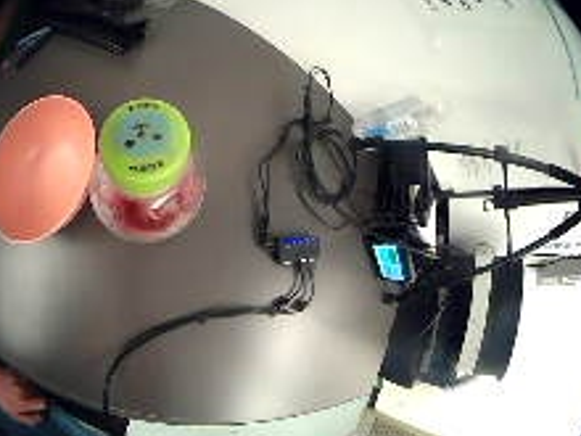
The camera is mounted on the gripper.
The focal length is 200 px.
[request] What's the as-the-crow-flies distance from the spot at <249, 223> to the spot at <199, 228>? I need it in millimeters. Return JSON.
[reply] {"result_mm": 75}
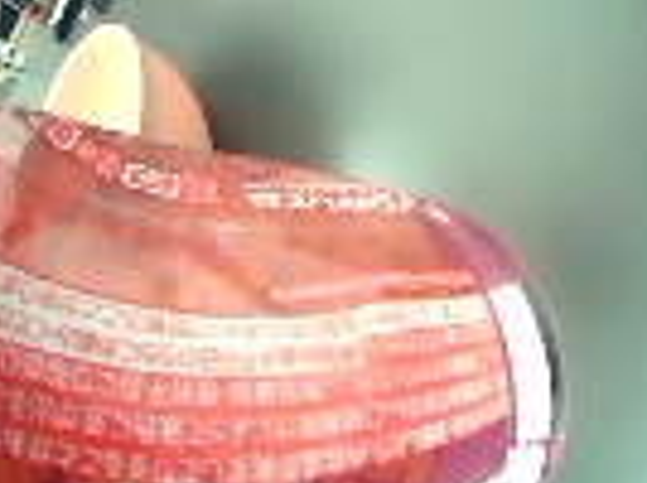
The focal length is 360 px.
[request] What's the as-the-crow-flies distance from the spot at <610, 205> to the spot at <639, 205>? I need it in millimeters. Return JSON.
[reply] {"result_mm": 11}
